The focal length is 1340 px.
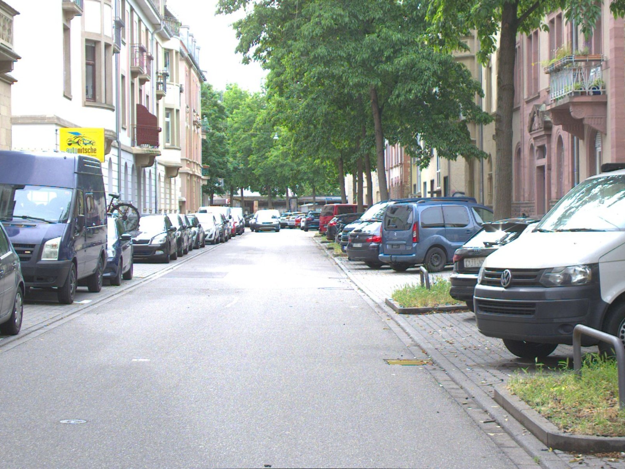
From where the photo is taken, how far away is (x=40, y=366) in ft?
43.0

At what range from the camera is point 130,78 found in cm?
5368

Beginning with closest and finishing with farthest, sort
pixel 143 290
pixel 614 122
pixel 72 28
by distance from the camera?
pixel 143 290 → pixel 614 122 → pixel 72 28

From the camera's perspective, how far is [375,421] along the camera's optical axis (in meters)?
9.89

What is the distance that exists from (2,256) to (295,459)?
6948mm

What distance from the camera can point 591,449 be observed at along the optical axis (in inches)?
328

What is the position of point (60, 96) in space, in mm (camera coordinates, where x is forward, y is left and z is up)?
(39147, 7370, 4014)

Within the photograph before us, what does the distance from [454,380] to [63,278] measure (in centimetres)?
1034

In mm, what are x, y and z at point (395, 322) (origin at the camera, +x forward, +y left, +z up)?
(19223, -1196, -1251)

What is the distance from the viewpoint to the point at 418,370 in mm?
13281

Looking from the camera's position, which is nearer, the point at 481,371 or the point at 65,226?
the point at 481,371

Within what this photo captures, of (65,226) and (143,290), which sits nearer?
(65,226)

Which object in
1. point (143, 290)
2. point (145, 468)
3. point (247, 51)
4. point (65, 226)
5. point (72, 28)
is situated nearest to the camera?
point (145, 468)

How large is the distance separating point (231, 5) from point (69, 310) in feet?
96.9

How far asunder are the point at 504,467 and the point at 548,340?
4.31m

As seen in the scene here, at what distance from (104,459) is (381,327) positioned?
401 inches

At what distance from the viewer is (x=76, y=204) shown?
76.7ft

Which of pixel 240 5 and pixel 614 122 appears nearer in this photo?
pixel 614 122

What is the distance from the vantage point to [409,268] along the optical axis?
115 feet

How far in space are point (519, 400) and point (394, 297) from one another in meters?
15.0

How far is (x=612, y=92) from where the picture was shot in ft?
114

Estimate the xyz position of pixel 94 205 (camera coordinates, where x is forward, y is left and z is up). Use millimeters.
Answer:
(23360, 3808, 506)

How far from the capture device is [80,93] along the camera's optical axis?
41918 millimetres
